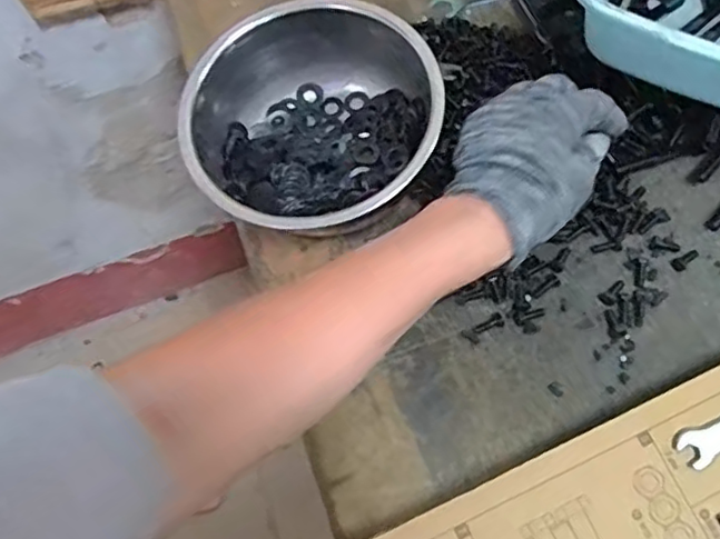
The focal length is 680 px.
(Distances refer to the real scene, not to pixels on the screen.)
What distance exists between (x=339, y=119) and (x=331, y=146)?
0.100 feet

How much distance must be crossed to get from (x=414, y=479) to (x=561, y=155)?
0.701 feet

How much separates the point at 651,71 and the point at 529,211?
0.518 ft

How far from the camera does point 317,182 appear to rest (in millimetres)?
486

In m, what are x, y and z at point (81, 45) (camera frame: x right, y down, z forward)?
(-0.301, -0.252, 0.832)

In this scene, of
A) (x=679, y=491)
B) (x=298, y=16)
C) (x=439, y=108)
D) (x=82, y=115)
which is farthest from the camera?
(x=82, y=115)

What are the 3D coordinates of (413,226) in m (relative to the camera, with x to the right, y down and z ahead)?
(0.033, -0.025, 0.391)

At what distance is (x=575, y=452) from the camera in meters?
0.37

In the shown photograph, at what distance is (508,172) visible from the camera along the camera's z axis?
15.19 inches

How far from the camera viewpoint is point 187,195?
113.7 centimetres

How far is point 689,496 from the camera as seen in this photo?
1.153 feet

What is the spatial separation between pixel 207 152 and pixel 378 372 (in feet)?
0.66

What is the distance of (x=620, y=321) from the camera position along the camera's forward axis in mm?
430

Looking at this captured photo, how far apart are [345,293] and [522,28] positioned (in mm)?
326

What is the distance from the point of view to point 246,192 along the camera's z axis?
0.49 meters

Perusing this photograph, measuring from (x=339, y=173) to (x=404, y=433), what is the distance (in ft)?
0.61

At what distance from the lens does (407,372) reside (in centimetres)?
44.6

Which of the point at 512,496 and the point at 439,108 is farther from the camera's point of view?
the point at 439,108

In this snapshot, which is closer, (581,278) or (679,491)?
(679,491)

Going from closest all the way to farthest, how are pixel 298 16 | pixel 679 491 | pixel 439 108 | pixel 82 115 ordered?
pixel 679 491
pixel 439 108
pixel 298 16
pixel 82 115

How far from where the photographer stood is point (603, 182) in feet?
1.54

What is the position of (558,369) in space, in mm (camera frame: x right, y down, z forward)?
(130, 65, 426)
